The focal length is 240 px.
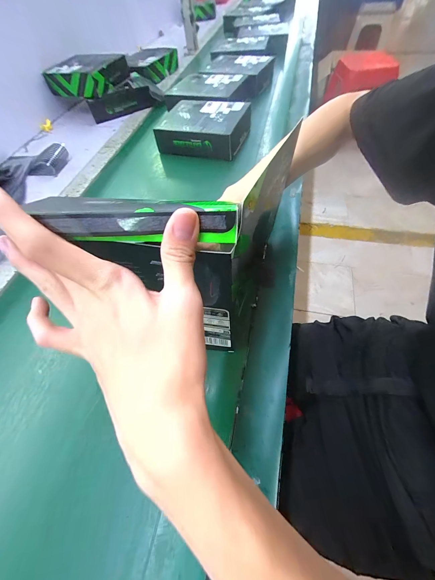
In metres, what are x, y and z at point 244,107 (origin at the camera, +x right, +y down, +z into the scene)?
(0.062, -0.416, 0.558)

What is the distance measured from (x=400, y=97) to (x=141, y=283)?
0.357 metres

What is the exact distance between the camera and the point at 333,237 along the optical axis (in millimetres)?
1383

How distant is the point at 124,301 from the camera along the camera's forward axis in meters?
0.135

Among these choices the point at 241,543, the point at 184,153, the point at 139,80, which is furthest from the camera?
the point at 139,80

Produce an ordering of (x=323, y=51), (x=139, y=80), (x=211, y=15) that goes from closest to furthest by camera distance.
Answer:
(x=139, y=80) → (x=211, y=15) → (x=323, y=51)

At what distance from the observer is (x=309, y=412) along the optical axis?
1.489ft

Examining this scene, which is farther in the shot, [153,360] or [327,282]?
[327,282]

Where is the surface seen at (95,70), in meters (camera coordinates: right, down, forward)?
(-0.319, -0.577, 0.640)

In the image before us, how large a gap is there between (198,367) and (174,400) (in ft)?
0.066

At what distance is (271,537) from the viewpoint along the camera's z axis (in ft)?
0.395

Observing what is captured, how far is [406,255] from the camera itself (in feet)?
4.068

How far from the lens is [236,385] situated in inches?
11.45

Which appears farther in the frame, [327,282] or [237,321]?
[327,282]

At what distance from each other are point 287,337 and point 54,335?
0.253 meters

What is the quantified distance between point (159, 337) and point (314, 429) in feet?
1.424

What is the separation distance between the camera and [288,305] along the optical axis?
1.127 feet

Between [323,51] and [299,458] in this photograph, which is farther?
[323,51]

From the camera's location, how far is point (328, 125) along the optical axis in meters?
0.318

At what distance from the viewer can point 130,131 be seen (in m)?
0.656

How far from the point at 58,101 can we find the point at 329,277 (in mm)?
1240

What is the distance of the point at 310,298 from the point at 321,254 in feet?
0.933

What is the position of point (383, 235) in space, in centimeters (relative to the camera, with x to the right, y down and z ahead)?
(90.5, -29.9, 133.4)
